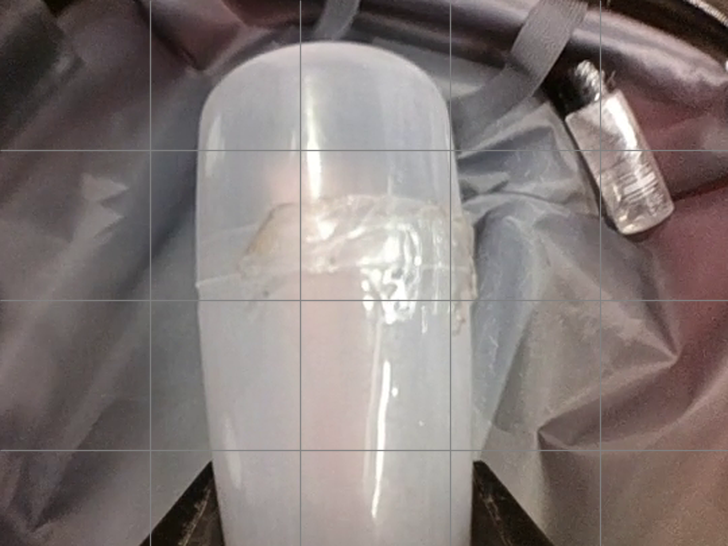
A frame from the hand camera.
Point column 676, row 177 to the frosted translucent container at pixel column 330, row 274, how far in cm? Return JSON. {"result_cm": 23.3}
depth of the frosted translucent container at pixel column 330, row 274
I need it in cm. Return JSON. {"result_cm": 6.3}
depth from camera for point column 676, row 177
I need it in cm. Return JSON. {"result_cm": 20.8}
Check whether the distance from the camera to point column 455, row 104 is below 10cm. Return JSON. {"result": false}
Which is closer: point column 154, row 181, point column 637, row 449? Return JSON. {"result": "point column 637, row 449"}
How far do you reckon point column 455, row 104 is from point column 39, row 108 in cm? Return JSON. {"result_cm": 23.6}
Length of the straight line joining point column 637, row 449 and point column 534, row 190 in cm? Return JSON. {"result_cm": 13.0}
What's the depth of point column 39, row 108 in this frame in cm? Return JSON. {"result_cm": 20.6}
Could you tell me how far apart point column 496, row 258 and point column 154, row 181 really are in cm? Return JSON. {"result_cm": 19.8}
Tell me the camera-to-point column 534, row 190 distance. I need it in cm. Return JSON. {"result_cm": 21.5}
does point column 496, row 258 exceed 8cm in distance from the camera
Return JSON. {"result": true}
